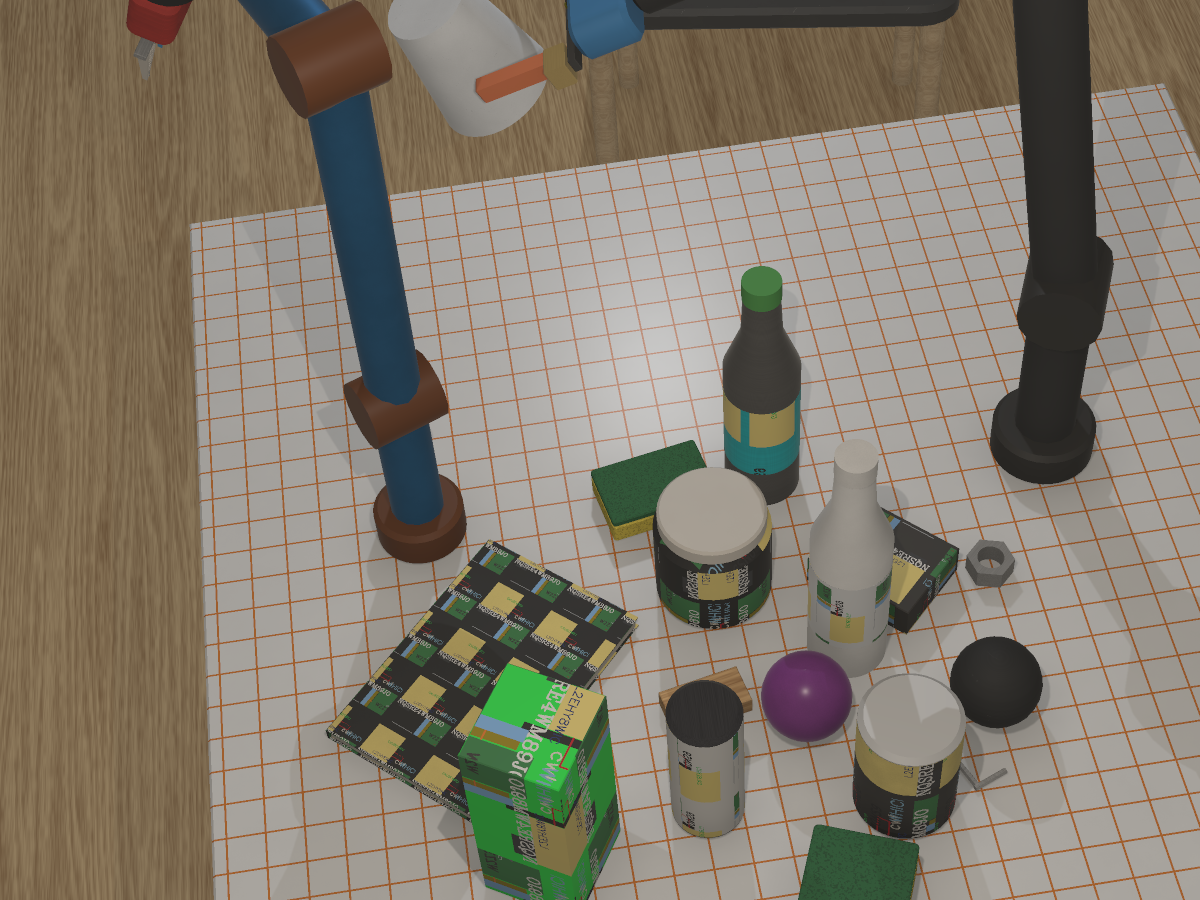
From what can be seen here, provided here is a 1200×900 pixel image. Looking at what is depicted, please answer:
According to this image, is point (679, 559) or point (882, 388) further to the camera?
point (882, 388)

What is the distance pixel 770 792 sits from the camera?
5.170 ft

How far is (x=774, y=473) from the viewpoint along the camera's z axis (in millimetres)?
1708

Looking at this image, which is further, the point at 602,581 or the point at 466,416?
the point at 466,416

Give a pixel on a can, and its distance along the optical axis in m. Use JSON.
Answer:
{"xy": [907, 755], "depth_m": 1.463}

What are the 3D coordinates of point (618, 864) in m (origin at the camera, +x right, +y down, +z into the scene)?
(0.013, 0.296, 1.547)

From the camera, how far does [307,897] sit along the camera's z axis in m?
1.545

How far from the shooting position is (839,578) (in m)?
1.535

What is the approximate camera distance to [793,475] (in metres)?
1.729

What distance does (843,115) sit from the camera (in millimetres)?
2978

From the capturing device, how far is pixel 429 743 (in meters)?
1.605

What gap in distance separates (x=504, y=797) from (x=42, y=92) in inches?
78.12

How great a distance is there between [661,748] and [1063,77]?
1.843 ft

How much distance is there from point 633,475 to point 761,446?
11.4cm

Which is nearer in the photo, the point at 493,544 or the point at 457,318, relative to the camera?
the point at 493,544

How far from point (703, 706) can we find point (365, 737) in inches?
11.27

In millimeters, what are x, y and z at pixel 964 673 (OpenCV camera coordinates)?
(263, 161, 1565)

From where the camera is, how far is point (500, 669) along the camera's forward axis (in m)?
1.642

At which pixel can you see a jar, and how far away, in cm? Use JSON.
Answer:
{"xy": [712, 548], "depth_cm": 159.4}
